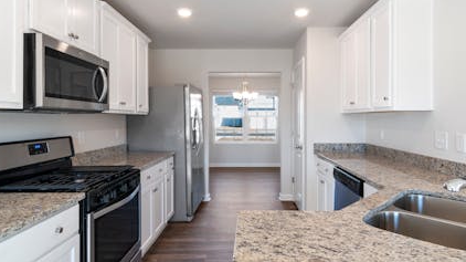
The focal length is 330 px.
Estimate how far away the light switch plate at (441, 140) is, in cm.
245.5
